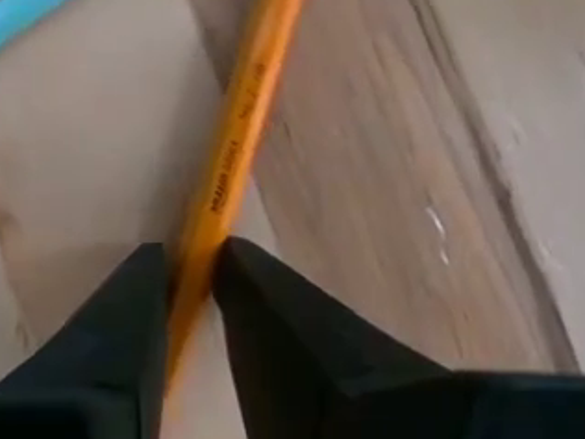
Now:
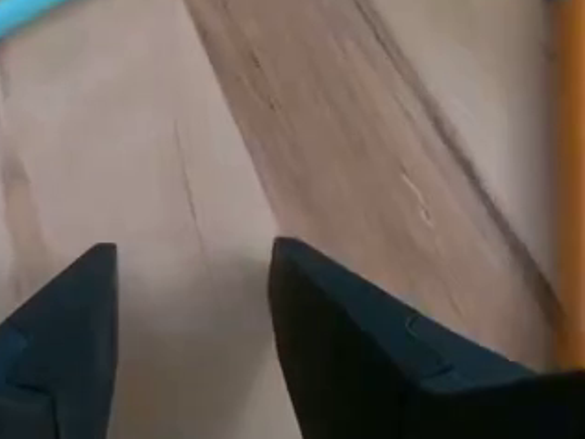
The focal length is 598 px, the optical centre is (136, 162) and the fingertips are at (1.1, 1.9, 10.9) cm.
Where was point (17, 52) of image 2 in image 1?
out of view
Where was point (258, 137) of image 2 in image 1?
[267, 168]
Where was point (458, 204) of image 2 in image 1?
[485, 243]
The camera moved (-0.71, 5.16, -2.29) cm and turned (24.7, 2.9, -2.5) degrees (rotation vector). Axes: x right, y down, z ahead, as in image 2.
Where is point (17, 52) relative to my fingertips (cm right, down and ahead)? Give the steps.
In image 1: out of view, so can't triangulate
Estimated depth: about 12.8 cm
Right of the camera = (x - centre x) * depth / focal length = (17 - 136) * 12.8 / 598 = -2.5 cm
Down from the camera = (y - centre y) * depth / focal length = (52 - 162) * 12.8 / 598 = -2.4 cm
From the fingertips = (right, down, depth) - fingertips = (-2.5, -2.4, 12.8) - (1.1, 1.9, 10.9) = (-3.6, -4.3, 1.9) cm
Would the fingertips close on that exact spot? no
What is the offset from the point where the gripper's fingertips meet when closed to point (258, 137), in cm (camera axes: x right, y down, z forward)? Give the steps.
In image 1: (267, 168)
Lens distortion: small
Corrected for the turn = (267, 168) rotated by (-24.7, -2.9, 2.5) degrees = (241, 449)
Parallax in y = 449 - 137 = 312 px
Pixels from centre = 449 - 162 = 287 px
Depth = (focal length * move down - pixels from centre * move ahead) / parallax = (598 * 5.16 - 287 * (-2.29)) / 312 = (3085.68 - (-657.23)) / 312 = 3742.91 / 312 = 12.0 cm
Right of the camera = (x - centre x) * depth / focal length = (258 - 136) * 12.0 / 598 = 2.4 cm
Down from the camera = (y - centre y) * depth / focal length = (137 - 162) * 12.0 / 598 = -0.5 cm
From the fingertips = (right, down, depth) - fingertips = (2.4, -0.5, 12.0) - (1.1, 1.9, 10.9) = (1.3, -2.4, 1.1) cm
Would the fingertips close on that exact spot? no
